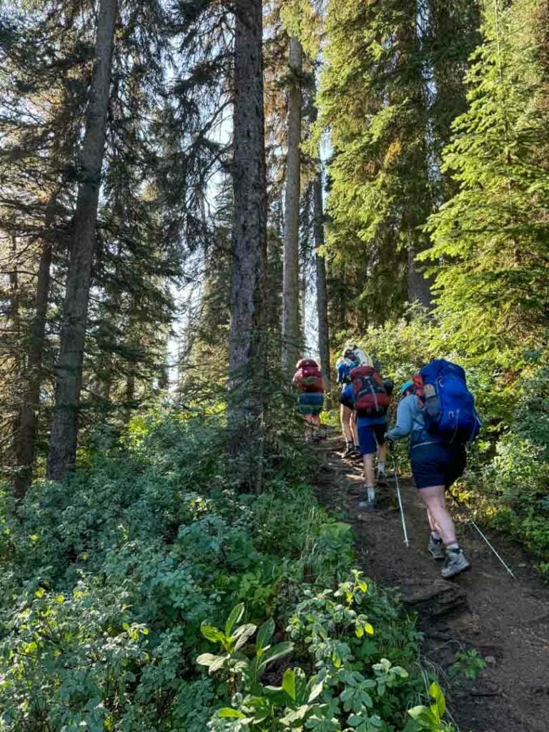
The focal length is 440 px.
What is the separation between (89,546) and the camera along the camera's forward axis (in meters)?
4.25

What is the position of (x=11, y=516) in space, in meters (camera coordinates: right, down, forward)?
(-2.93, 1.68, 4.95)

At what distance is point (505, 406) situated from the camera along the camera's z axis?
19.1 feet

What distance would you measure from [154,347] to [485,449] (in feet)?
32.3

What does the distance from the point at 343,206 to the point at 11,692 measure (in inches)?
437

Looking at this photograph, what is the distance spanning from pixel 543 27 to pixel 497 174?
3.50 m

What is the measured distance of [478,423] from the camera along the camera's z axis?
4.29m

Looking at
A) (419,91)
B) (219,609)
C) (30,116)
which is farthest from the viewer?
(419,91)

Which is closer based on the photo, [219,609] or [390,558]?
[219,609]

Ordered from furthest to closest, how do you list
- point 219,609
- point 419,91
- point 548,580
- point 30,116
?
point 419,91 → point 30,116 → point 548,580 → point 219,609

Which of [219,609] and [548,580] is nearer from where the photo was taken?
[219,609]

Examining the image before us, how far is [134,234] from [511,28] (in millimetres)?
7310

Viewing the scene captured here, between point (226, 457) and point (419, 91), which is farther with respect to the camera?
point (419, 91)

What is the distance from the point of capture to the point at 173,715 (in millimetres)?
2617

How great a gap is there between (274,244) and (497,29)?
12.7 metres

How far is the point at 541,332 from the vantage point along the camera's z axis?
593cm

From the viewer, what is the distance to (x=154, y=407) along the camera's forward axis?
805cm

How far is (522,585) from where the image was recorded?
431 centimetres

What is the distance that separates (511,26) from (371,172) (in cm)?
537

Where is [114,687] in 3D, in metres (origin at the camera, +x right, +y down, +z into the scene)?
(-0.94, 1.90, 2.62)

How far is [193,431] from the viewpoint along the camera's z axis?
583cm

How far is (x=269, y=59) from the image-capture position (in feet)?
36.2

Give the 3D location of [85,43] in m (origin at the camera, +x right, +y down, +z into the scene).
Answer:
(-3.77, -6.43, 8.85)
